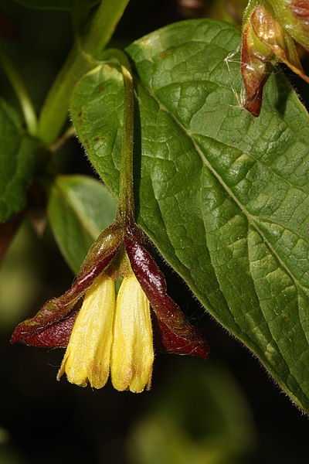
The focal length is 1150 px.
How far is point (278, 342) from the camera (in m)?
0.146
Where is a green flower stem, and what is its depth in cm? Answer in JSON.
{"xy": [126, 142], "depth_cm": 14.2}
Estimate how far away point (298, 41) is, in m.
0.134
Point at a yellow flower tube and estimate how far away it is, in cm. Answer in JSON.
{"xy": [132, 339], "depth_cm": 14.2}
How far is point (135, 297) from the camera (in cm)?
14.3
